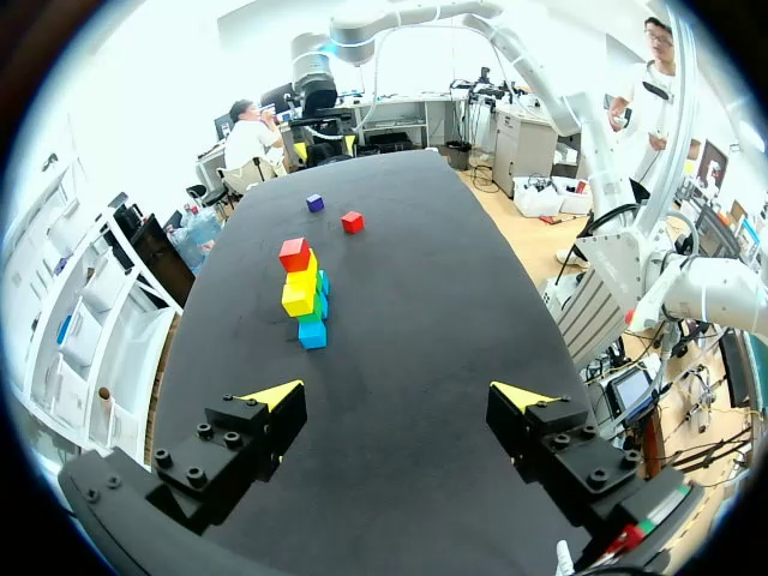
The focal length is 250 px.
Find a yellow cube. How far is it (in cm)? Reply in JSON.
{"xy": [297, 294], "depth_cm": 28.4}
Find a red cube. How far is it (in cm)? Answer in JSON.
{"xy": [294, 252], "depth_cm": 28.6}
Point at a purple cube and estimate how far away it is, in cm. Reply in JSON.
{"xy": [316, 204], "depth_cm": 55.7}
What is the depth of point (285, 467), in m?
0.231
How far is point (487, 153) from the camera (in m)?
2.365
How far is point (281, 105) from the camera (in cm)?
191.9
